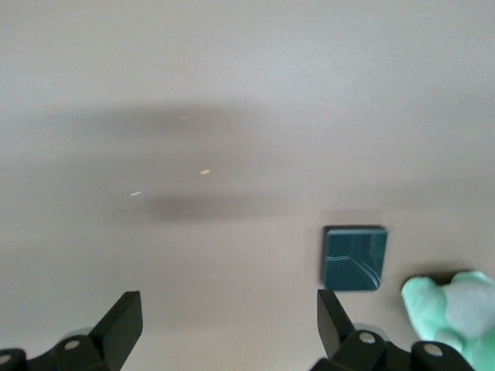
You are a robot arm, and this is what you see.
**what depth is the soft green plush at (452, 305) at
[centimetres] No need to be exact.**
32 centimetres.

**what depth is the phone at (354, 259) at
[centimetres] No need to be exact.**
36 centimetres.

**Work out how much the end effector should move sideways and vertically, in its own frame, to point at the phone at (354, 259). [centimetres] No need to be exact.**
14 centimetres to the right; 5 centimetres down.

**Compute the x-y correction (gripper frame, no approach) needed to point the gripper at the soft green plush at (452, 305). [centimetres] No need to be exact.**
23 centimetres to the right; 8 centimetres down.

